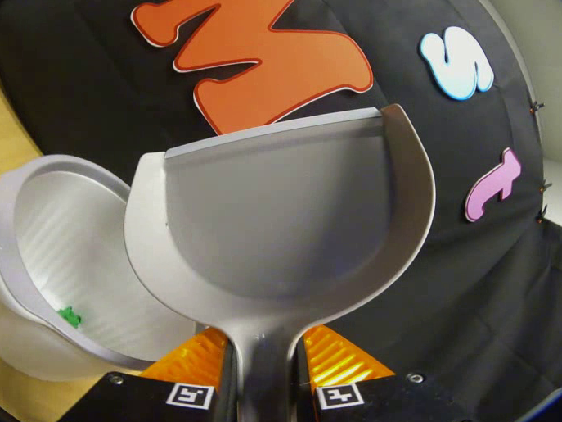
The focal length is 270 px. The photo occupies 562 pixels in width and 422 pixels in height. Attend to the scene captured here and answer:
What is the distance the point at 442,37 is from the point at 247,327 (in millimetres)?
681

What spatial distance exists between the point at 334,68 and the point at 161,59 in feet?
0.987

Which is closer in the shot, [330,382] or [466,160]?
[330,382]

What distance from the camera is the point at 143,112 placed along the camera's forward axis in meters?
0.379

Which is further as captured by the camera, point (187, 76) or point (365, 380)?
point (187, 76)

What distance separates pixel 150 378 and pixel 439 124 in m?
0.619

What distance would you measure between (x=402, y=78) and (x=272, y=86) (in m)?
0.269

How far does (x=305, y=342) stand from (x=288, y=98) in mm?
409

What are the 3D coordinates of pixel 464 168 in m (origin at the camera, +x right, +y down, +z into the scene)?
(0.436, -0.108, 0.502)

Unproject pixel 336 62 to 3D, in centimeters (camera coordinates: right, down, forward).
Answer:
(10.4, -29.2, 38.5)

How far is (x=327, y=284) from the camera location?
148mm

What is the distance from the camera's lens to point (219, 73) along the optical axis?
1.210 feet

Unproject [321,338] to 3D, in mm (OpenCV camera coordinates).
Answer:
(20, 69, 111)

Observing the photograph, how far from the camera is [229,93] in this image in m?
0.386

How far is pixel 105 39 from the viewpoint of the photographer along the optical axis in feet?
0.969

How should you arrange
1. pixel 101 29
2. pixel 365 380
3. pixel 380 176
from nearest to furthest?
1. pixel 365 380
2. pixel 380 176
3. pixel 101 29

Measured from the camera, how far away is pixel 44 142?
0.357 meters

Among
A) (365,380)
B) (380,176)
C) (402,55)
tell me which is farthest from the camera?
(402,55)

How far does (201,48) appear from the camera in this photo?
0.340 meters

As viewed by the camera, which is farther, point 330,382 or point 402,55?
point 402,55

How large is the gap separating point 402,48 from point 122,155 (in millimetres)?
598

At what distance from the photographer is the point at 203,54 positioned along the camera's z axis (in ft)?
1.134

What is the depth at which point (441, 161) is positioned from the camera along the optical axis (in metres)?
0.487
